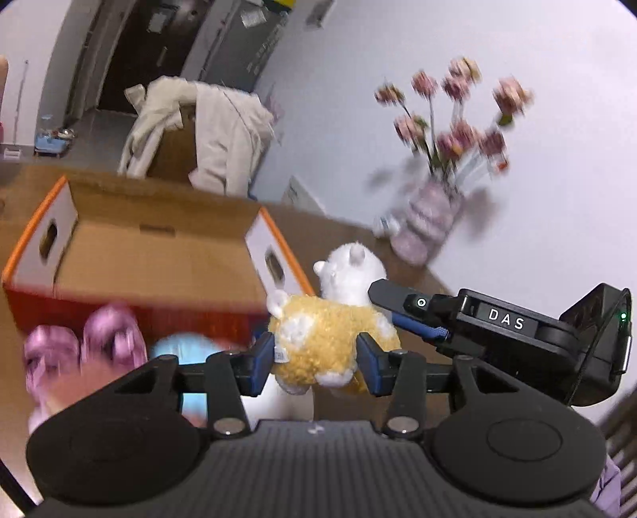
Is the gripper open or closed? Open, fingers apart
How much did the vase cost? I can't tell the vase's price from a photo.
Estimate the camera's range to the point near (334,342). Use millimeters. ~145 millimeters.
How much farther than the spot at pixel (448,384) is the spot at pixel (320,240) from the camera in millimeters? ~568 millimeters.
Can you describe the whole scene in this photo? A black gripper reaches over a brown table with several soft toys, including a yellow and white one between its fingers. An open cardboard box is on the left, and a vase of pinkish flowers stands near a pale wall. A light-coloured garment is draped over something in the background.
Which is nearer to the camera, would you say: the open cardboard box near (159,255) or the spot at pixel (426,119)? The open cardboard box near (159,255).
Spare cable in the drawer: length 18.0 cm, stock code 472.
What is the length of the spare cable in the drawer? 18.0 cm
